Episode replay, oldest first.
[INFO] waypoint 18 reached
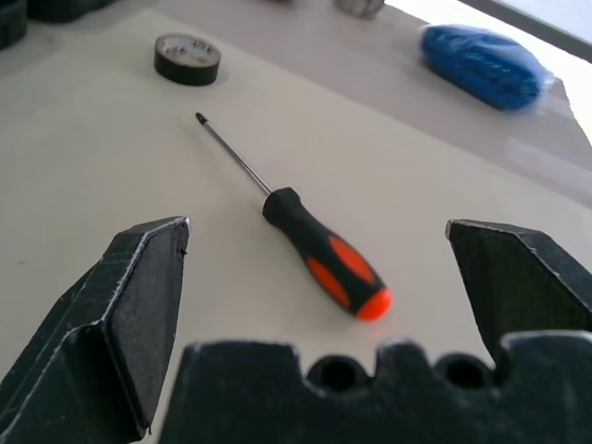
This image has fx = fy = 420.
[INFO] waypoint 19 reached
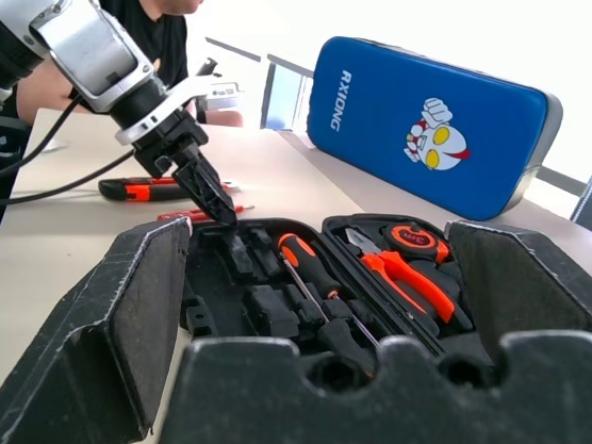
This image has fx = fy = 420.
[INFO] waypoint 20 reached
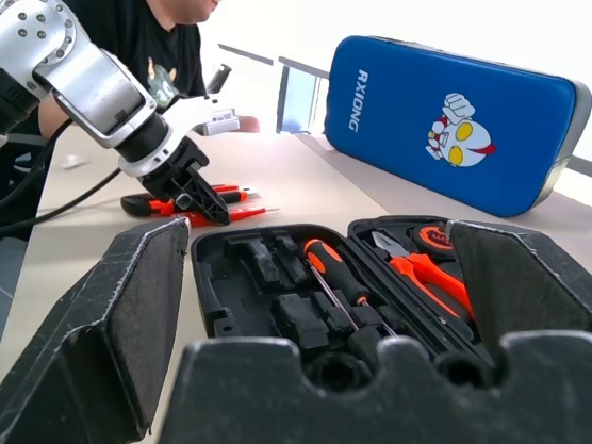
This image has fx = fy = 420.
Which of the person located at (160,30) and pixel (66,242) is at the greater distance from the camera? the person located at (160,30)
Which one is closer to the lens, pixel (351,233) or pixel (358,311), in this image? pixel (358,311)
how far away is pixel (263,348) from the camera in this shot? approximately 0.050 m
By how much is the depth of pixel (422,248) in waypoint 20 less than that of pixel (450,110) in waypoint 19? 0.174 m
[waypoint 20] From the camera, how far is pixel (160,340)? approximately 0.076 m
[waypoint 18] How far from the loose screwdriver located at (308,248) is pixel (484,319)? approximately 0.147 m
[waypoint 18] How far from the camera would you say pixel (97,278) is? approximately 0.066 m
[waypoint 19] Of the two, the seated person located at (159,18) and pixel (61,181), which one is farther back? the seated person located at (159,18)
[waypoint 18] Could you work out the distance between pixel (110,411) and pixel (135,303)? approximately 0.016 m
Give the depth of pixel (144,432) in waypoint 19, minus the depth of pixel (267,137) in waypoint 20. -0.676 m
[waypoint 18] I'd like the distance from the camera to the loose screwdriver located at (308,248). approximately 0.231 m
